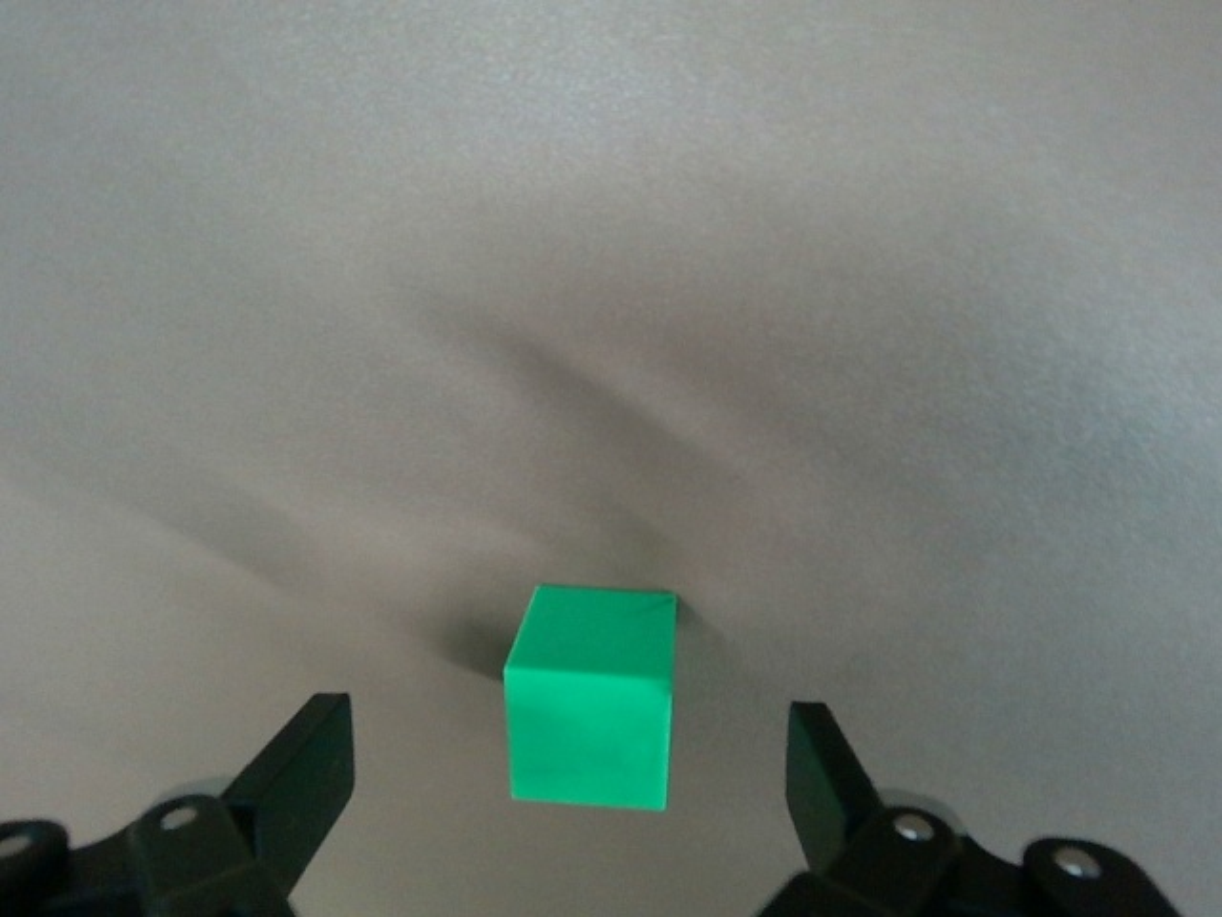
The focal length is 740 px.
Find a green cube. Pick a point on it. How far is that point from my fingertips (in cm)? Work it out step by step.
Where the fingertips would meet: at (570, 746), depth ≈ 16.4 cm
Green cube: at (592, 698), depth ≈ 14.0 cm
Forward = object depth − fingertip depth = 14.0 − 16.4 = -2.4 cm
Right of the fingertips ≈ 0.6 cm
Down from the fingertips ≈ -1.8 cm
Distance = √(forward² + right² + down²) = √((-2.4)² + 0.6² + (-1.8)²) = 3.1 cm
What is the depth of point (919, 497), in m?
0.151
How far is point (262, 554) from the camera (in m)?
0.176
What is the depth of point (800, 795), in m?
0.138
